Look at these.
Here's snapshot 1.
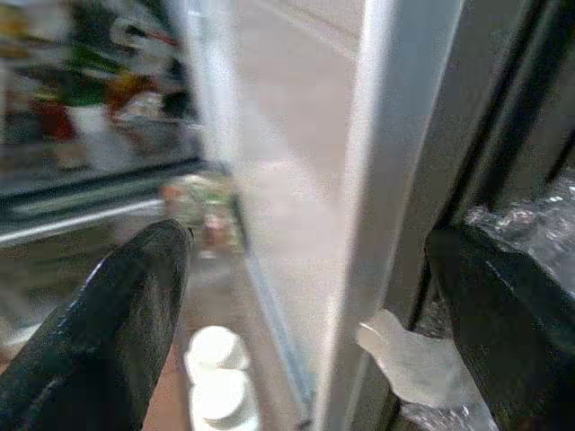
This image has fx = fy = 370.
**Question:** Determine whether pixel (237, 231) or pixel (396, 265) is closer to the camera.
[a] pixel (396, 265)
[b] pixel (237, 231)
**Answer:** [a] pixel (396, 265)

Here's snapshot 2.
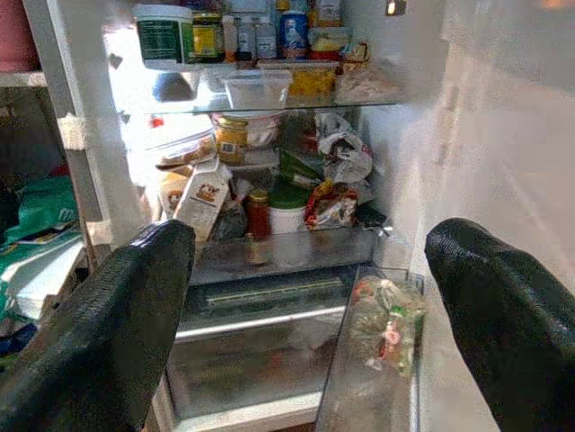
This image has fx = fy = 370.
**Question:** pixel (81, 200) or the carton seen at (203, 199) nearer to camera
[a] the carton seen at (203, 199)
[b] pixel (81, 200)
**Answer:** [b] pixel (81, 200)

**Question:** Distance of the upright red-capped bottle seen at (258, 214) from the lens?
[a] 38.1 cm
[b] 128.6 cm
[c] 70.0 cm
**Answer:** [c] 70.0 cm

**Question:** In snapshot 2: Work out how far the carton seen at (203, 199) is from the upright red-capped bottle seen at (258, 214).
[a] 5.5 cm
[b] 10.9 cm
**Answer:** [b] 10.9 cm

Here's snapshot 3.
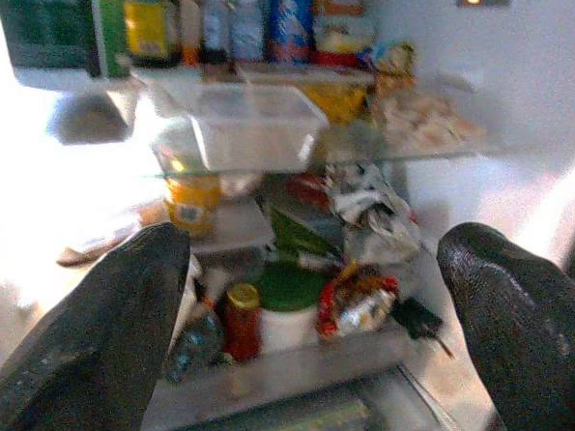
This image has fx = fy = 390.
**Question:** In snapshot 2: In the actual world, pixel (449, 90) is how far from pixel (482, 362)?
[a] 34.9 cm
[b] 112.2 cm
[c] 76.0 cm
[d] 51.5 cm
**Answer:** [d] 51.5 cm

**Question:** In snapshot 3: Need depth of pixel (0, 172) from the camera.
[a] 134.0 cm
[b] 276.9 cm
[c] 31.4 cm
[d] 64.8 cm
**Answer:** [c] 31.4 cm

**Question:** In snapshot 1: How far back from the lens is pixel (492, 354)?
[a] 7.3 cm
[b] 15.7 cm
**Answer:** [a] 7.3 cm

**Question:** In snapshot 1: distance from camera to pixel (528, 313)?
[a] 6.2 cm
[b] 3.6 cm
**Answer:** [a] 6.2 cm

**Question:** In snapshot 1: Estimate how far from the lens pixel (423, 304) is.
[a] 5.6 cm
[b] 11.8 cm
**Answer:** [b] 11.8 cm

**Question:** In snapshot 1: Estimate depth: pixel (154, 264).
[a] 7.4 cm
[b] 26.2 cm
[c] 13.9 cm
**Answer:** [a] 7.4 cm

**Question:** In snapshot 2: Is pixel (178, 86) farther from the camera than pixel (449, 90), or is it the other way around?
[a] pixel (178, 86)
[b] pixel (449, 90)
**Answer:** [a] pixel (178, 86)

